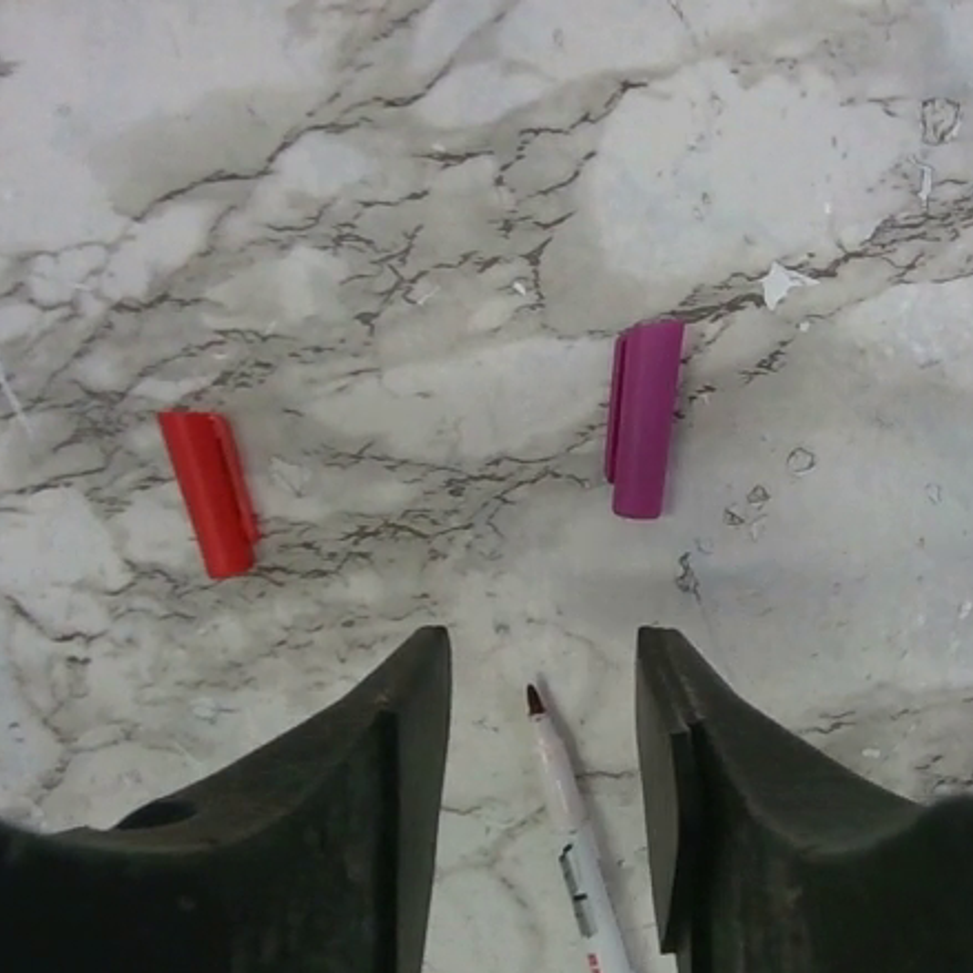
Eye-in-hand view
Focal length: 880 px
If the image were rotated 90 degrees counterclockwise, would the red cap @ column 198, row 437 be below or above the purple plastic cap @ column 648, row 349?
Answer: Below.
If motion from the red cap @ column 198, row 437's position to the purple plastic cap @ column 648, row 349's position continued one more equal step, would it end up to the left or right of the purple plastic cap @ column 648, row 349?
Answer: Right.
